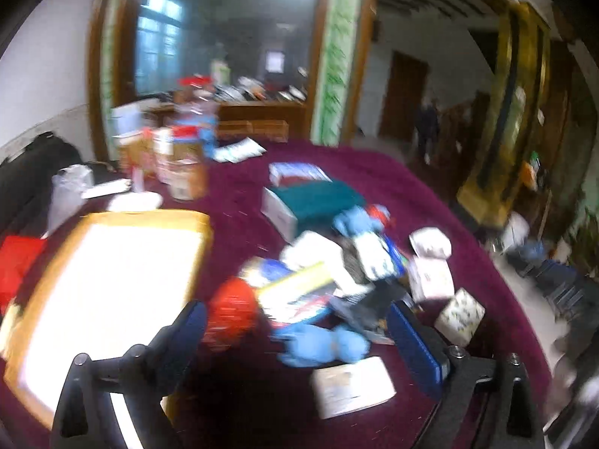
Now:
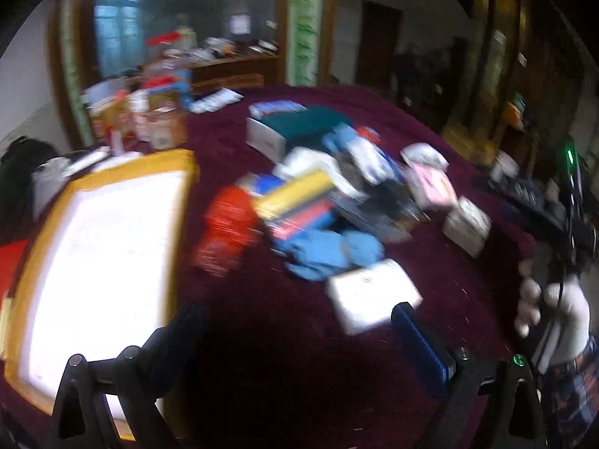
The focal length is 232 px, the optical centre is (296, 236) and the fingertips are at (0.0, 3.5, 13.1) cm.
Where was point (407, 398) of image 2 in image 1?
out of view
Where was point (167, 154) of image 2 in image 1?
[183, 212]
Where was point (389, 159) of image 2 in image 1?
[393, 252]
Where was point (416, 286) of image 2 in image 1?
[395, 383]
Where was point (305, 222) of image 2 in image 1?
[300, 316]
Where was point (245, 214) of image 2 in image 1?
[248, 305]
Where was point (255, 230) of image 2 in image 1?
[255, 319]
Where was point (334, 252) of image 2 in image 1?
[323, 347]
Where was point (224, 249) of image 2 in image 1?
[227, 331]
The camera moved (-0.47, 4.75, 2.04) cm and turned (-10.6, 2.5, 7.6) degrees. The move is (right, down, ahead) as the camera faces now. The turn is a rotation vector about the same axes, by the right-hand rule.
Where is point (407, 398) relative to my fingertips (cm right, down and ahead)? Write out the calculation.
Match in image 1: out of view, so can't triangulate
Estimated depth ≈ 12.8 cm
Right of the camera ≈ 8.3 cm
Down from the camera ≈ 12.2 cm
From the fingertips = (right, down, depth) - fingertips = (8.3, 12.2, 12.8) - (0.0, 3.5, 13.1) = (8.3, 8.7, -0.3) cm
Would closing now pinch that exact spot? no
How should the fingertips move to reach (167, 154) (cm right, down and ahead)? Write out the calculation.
Match in image 1: (183, 212)
Lens distortion: too large to triangulate
Estimated depth ≈ 26.9 cm
Right of the camera ≈ -17.8 cm
Down from the camera ≈ -11.3 cm
From the fingertips = (right, down, depth) - fingertips = (-17.8, -11.3, 26.9) - (0.0, 3.5, 13.1) = (-17.8, -14.8, 13.8) cm
Would closing now pinch that exact spot? no
